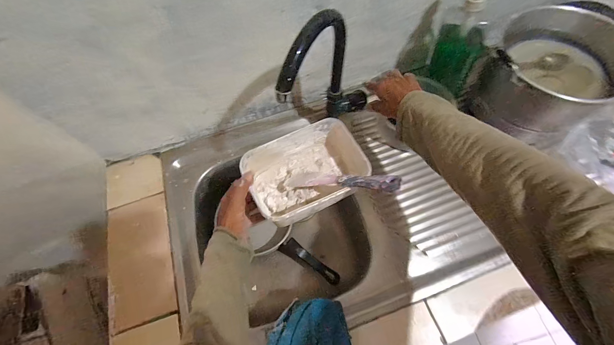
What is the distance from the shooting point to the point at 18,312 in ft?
1.49

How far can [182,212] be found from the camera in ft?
1.97

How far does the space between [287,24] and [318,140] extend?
21.8 cm

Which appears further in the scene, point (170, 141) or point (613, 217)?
point (170, 141)

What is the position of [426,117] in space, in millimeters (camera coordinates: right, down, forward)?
(181, -84, 415)

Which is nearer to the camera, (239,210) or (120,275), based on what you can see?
(239,210)

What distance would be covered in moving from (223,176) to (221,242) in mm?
296

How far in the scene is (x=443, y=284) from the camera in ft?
1.63

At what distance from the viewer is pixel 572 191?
0.25 metres

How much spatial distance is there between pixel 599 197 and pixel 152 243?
2.167 feet

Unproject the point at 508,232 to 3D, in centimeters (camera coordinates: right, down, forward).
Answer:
(21.4, 6.4, 29.0)

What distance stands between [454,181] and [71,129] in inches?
26.65

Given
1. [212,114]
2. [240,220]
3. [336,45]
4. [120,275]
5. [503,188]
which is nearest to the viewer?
[503,188]

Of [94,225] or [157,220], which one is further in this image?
[94,225]

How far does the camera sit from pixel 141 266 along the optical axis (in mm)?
529

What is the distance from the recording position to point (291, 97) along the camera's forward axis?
67.2 cm

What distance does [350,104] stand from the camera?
1.925ft

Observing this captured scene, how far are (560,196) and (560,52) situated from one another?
516 mm

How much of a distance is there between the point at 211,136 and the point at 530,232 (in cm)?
63.7

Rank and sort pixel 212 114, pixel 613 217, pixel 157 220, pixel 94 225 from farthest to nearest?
pixel 94 225, pixel 212 114, pixel 157 220, pixel 613 217

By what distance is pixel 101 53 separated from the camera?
1.437 feet

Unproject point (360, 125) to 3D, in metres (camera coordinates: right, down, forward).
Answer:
(0.137, -0.122, 0.707)

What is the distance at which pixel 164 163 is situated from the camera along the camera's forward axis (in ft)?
2.13
